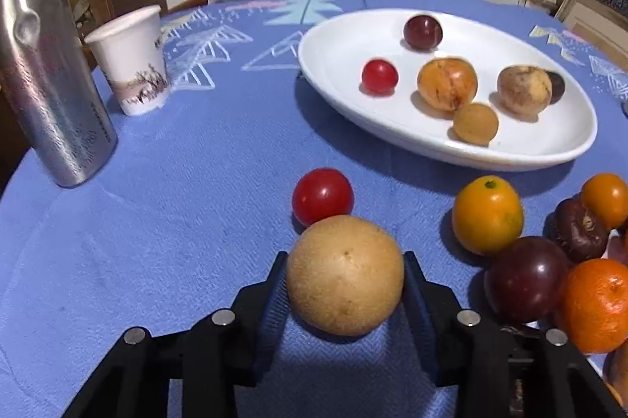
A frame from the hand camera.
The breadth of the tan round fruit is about 1.6 in.
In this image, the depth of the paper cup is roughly 7.3 in.
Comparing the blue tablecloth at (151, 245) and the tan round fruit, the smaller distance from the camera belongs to the tan round fruit.
